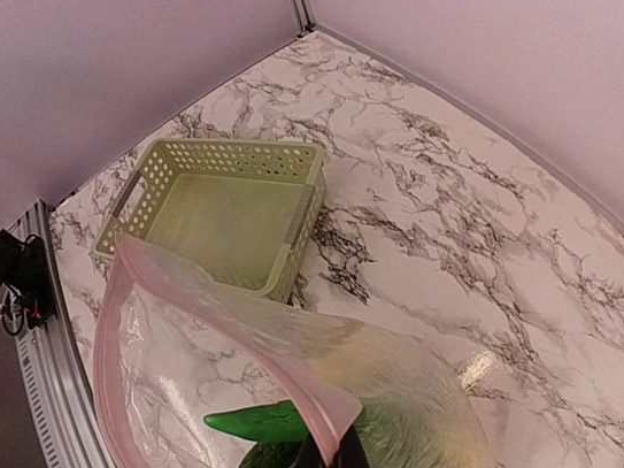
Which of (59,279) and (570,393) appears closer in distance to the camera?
(570,393)

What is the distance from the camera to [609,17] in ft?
0.964

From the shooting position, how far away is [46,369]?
0.511 meters

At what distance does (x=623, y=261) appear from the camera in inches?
15.65

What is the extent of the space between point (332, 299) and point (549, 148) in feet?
1.241

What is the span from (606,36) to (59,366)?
33.58 inches

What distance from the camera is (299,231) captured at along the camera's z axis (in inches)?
17.29

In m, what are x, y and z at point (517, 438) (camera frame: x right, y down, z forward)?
(0.215, 0.213, 0.337)

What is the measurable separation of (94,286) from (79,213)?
0.190m

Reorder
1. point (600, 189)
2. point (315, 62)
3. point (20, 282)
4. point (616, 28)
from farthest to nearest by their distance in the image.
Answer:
point (315, 62) > point (20, 282) > point (600, 189) > point (616, 28)

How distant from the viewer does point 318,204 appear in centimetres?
53.2

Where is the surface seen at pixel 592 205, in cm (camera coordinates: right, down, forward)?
(38.2, -4.2, 44.8)

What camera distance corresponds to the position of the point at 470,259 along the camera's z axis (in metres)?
0.456

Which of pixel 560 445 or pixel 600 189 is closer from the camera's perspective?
pixel 560 445

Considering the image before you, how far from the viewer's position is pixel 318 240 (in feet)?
1.699

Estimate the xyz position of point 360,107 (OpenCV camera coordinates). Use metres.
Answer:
(0.080, -0.210, 0.634)

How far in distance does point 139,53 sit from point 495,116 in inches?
26.34

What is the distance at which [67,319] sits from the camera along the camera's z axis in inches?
21.76

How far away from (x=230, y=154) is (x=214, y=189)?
68 mm

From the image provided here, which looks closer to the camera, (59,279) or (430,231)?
(430,231)

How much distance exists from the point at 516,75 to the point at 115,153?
0.789m

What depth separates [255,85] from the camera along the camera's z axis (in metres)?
0.734

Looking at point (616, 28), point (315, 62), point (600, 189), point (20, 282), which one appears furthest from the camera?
point (315, 62)
